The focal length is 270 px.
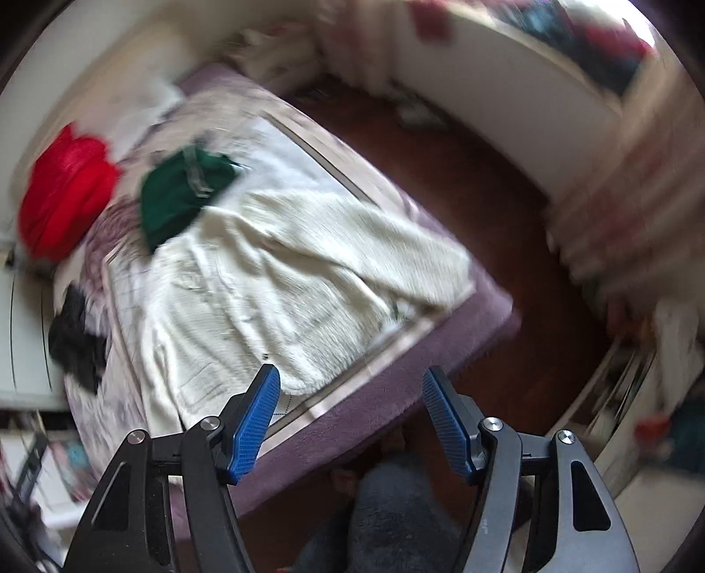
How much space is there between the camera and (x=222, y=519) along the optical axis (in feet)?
0.146

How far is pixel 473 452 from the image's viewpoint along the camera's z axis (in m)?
0.069

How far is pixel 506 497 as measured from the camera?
0.049 meters

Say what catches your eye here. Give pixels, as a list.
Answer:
- cardigan (282, 282)

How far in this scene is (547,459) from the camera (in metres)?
0.061

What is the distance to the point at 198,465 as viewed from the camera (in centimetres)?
6.0

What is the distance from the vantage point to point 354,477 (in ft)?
3.742
